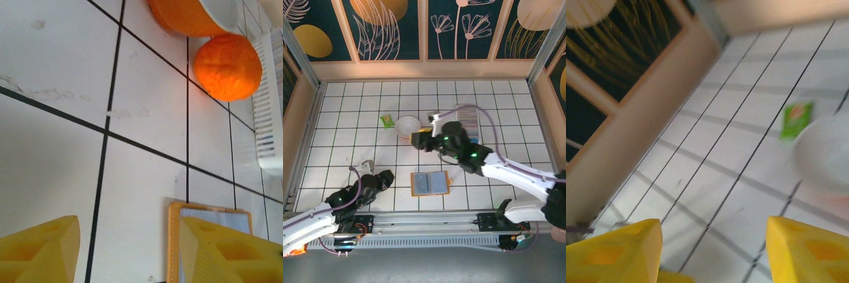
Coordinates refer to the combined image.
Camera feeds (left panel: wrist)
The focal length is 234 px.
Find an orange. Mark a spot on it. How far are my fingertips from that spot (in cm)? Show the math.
Where the fingertips would meet: at (128, 227), depth ≈ 9.4 cm
Orange: at (227, 66), depth ≈ 23.3 cm
Ahead = object depth − fingertip depth = 23.3 − 9.4 = 13.9 cm
Right of the fingertips ≈ 10.2 cm
Down from the fingertips ≈ -11.1 cm
Straight-line distance = √(ahead² + right² + down²) = √(13.9² + 10.2² + (-11.1)²) = 20.5 cm
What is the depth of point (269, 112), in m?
0.358
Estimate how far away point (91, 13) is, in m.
0.178
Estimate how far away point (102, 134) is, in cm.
16.3
